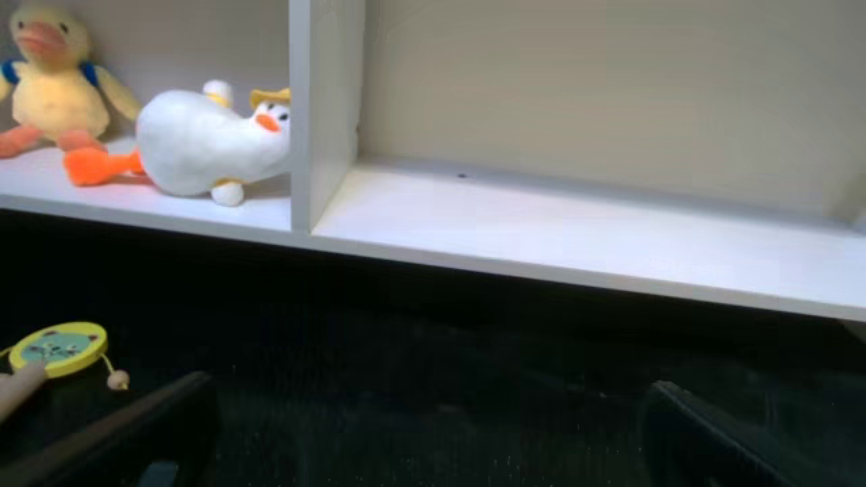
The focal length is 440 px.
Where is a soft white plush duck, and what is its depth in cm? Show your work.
Pixel: (211, 150)
Edge pixels: (173, 194), (184, 90)
Span in pixels = sqrt((184 - 173)^2 + (194 - 90)^2) = 105 px
Physical span ≈ 7.4 cm
Depth = focal length * physical span / span in pixels = 440 * 7.4 / 105 = 31.0 cm
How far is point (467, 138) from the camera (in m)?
0.475
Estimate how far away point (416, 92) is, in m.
0.453
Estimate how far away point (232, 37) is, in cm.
40.1
